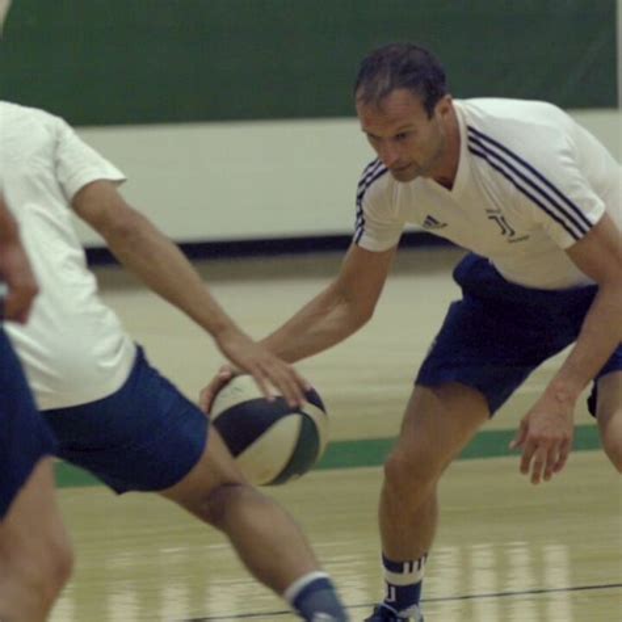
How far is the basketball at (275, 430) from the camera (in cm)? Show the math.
Edge pixels: (209, 418), (327, 418)
Real size ≈ 26.6 cm
Size in pixels = 327 − 209 = 118 px
Focal length ≈ 3930 px
Distance from the camera = focal length × real size / size in pixels = 3930 × 26.6 / 118 = 885.9 cm
